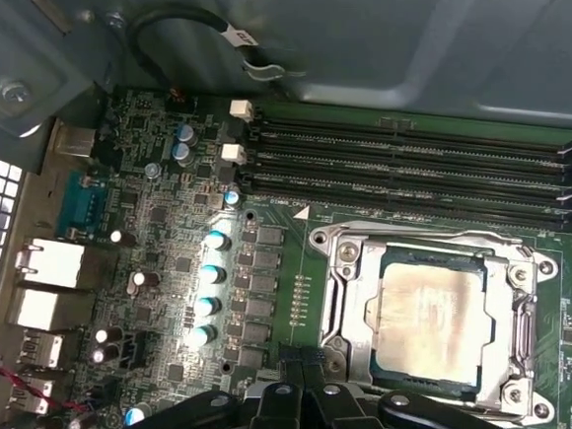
> i need the depth for pixel (x=461, y=339)
Give it in cm.
Maybe 15.5 cm.
> Depth to pixel (x=303, y=401), please. Give it in cm.
Roughly 11.3 cm.
> I'd like the distance from the camera to pixel (x=38, y=170). Give it in cm.
The depth is 15.7 cm.
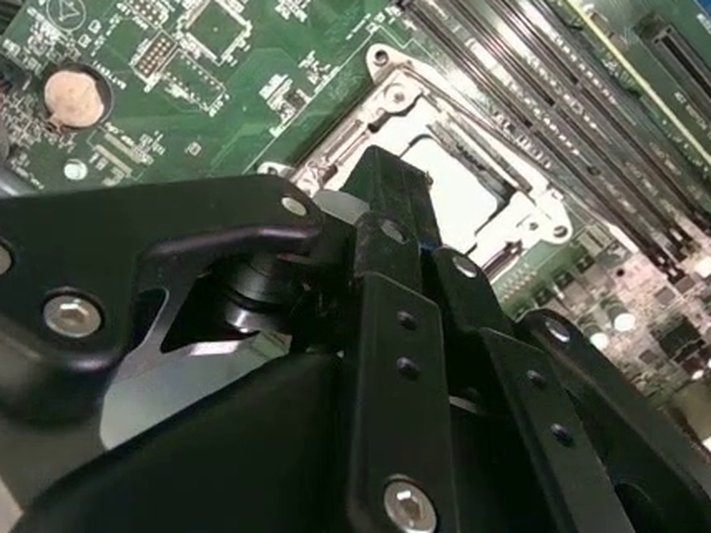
> i need the depth for pixel (x=221, y=19)
Give it in cm.
Maybe 20.9 cm.
> Depth to pixel (x=85, y=376), please. Give it in cm.
Roughly 6.9 cm.
> I'd like the distance from the camera to pixel (x=311, y=123). Give it in cm.
The depth is 22.7 cm.
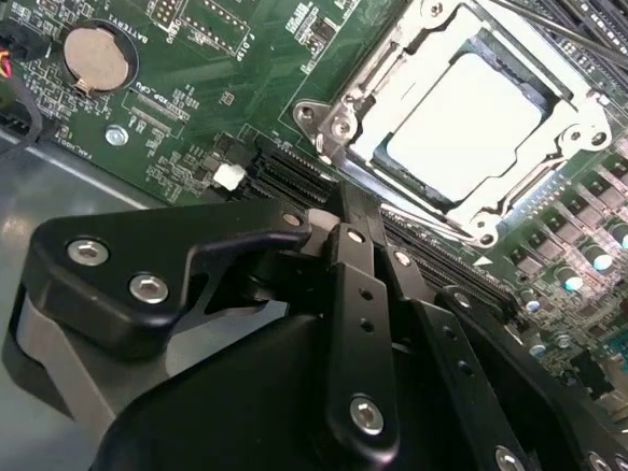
> i need the depth for pixel (x=429, y=215)
Give it in cm.
Maybe 17.4 cm.
> Depth to pixel (x=573, y=243), please. Give it in cm.
Roughly 18.5 cm.
> I'd like the distance from the camera to pixel (x=612, y=43). Give it in cm.
The depth is 13.7 cm.
